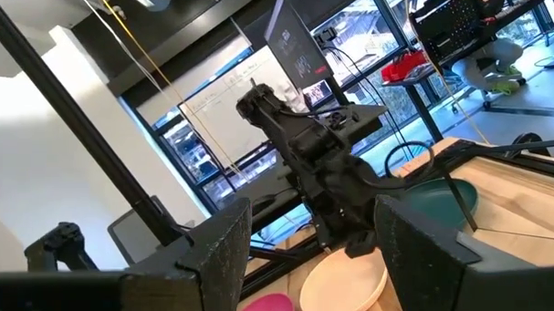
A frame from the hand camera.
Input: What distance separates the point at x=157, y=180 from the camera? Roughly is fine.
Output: About 345cm.
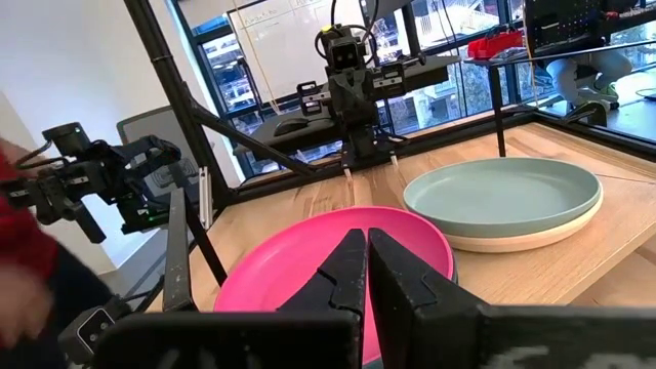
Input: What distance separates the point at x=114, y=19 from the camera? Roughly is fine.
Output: About 289cm.
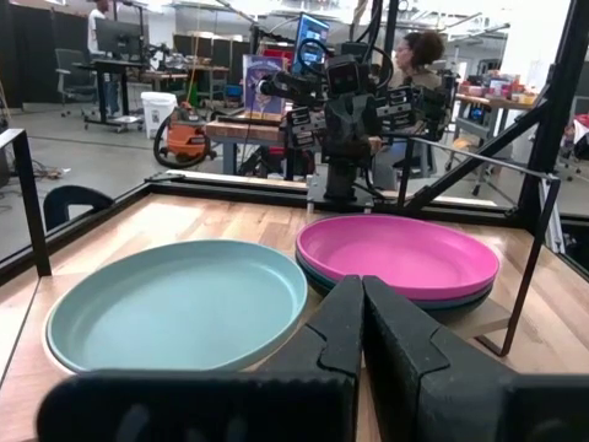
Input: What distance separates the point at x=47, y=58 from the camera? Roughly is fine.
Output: About 539cm.
